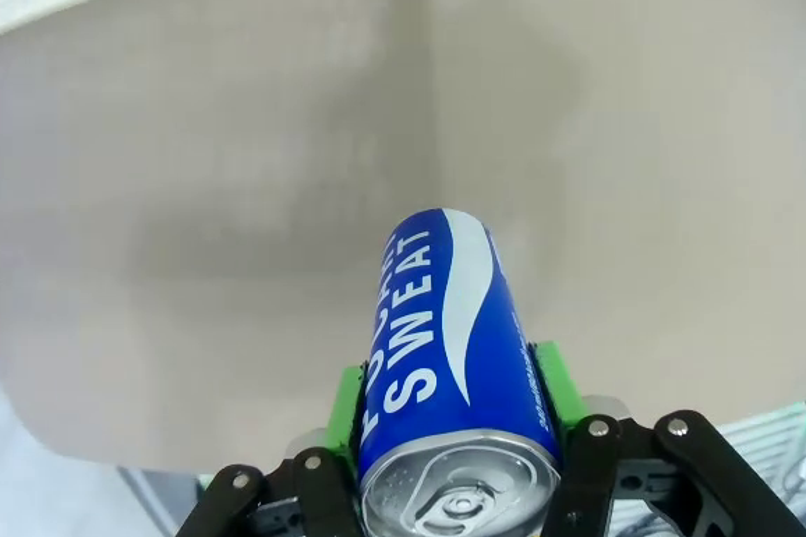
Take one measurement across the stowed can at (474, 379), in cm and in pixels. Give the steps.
Actual span ≈ 4.2 cm
Edges: (366, 379), (537, 379)
Span in the image = 537 - 366 = 171 px
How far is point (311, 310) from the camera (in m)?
0.290
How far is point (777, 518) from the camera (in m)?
0.067
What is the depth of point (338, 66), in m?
0.233
